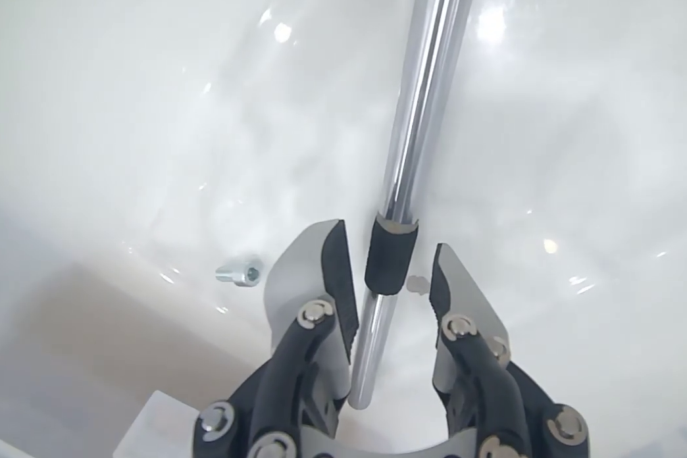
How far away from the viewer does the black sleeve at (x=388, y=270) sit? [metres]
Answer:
0.137m
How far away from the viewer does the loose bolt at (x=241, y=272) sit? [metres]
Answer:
0.162m
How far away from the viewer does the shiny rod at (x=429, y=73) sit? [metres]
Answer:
0.105m
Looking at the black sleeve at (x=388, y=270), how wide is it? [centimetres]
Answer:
1.8cm
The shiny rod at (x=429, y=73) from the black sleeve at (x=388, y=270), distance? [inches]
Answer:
3.0in
